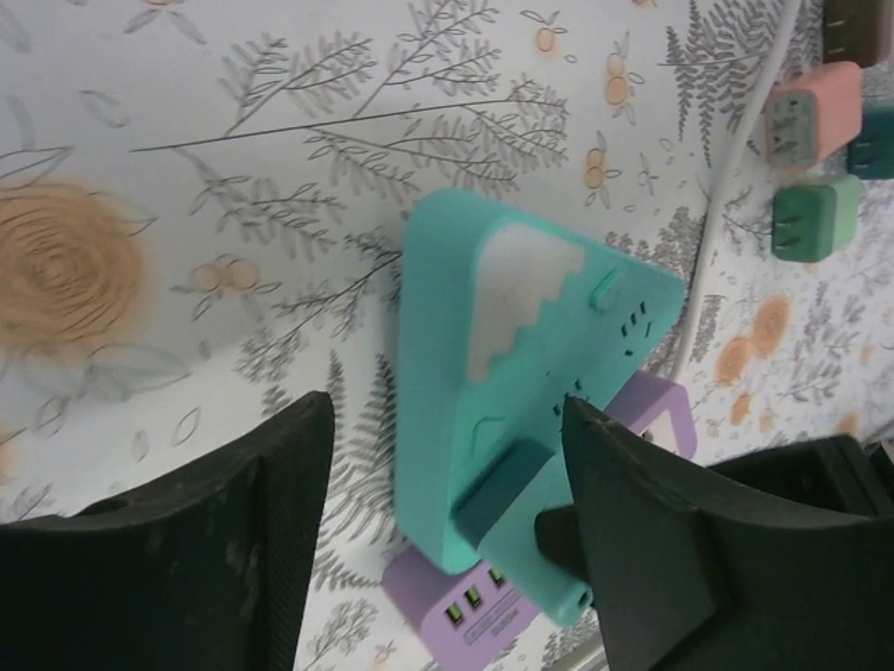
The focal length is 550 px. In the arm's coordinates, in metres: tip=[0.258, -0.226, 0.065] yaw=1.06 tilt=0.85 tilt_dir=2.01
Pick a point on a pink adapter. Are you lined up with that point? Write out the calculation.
Pink adapter: pixel (815, 119)
Where the gripper would land, going straight down: (393, 378)
Offset right in the picture: about 0.234 m
Offset up in the picture: about 0.099 m
Picture right, in the arm's axes = (cos(yaw), sin(yaw)) = (cos(1.06), sin(1.06)) = (0.489, 0.872)
Picture up, in the arm's axes = (-sin(yaw), cos(yaw)) = (-0.872, 0.489)
Move = offset right * picture right + offset up * picture up = 0.234 * (0.489, 0.872) + 0.099 * (-0.872, 0.489) = (0.028, 0.252) m
Goal = tip + move = (0.258, -0.226) + (0.028, 0.252) = (0.286, 0.026) m
Length of the move = sqrt(0.028^2 + 0.252^2) = 0.254 m
Lined up (within 0.02 m)? 0.254 >= 0.02, so no
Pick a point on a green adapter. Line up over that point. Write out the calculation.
Green adapter: pixel (816, 217)
Where the gripper would land, going straight down: (393, 378)
Offset right in the picture: about 0.259 m
Offset up in the picture: about 0.051 m
Picture right, in the arm's axes = (cos(yaw), sin(yaw)) = (cos(1.06), sin(1.06)) = (0.489, 0.872)
Picture up, in the arm's axes = (-sin(yaw), cos(yaw)) = (-0.872, 0.489)
Move = offset right * picture right + offset up * picture up = 0.259 * (0.489, 0.872) + 0.051 * (-0.872, 0.489) = (0.082, 0.251) m
Goal = tip + move = (0.258, -0.226) + (0.082, 0.251) = (0.340, 0.025) m
Length of the move = sqrt(0.082^2 + 0.251^2) = 0.264 m
Lined up to begin with (within 0.02 m)? 0.264 >= 0.02, so no
